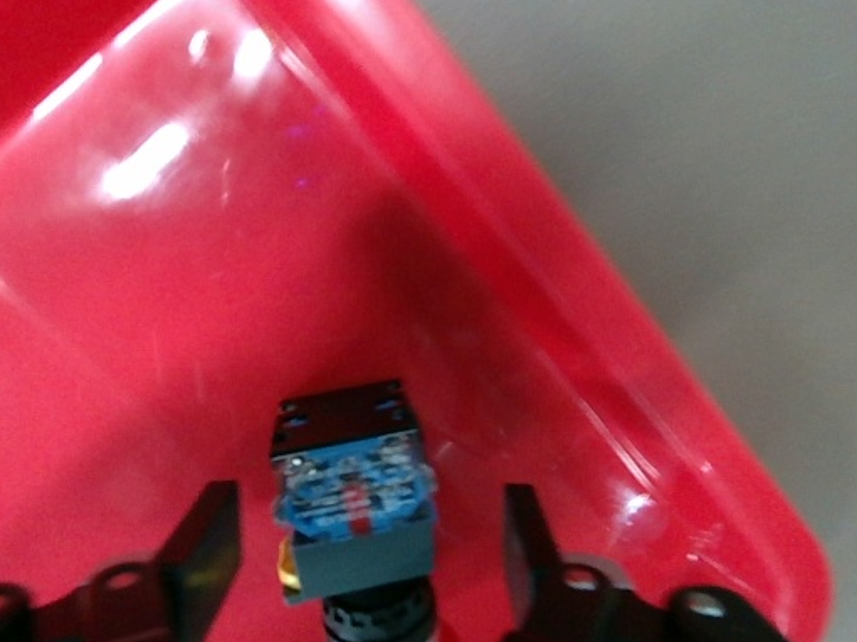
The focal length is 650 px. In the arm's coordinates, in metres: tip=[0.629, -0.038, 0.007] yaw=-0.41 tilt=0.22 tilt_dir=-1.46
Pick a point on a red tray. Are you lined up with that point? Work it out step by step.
Red tray: pixel (192, 182)
Spot straight below the gripper: (371, 512)
Error right in the image ≈ -0.039 m
Error up in the image ≈ 0.082 m
Image right, in the arm's axes = (cos(yaw), sin(yaw)) = (cos(-0.41), sin(-0.41)) = (0.917, -0.399)
Image up, in the arm's axes = (-sin(yaw), cos(yaw)) = (0.399, 0.917)
Move = error right × image right + error up × image up = -0.039 × (0.917, -0.399) + 0.082 × (0.399, 0.917) = (-0.003, 0.091) m
New position = tip + move = (0.629, -0.038) + (-0.003, 0.091) = (0.626, 0.053) m
Length of the move = √((-0.003)² + 0.091²) = 0.091 m
Lined up (within 0.02 m)? 0.091 ≥ 0.02, so no
